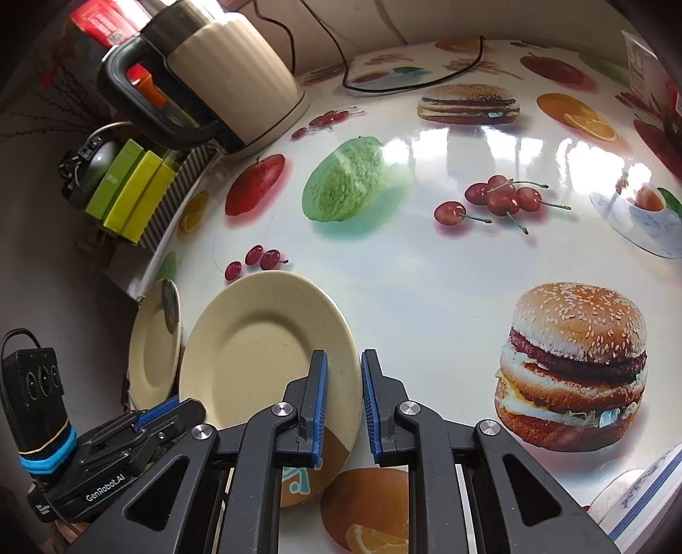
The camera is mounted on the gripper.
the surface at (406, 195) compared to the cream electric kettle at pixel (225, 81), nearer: The surface at (406, 195).
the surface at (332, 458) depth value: 10.2 cm.
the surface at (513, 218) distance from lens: 12.0 cm.
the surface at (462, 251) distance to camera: 12.9 cm.
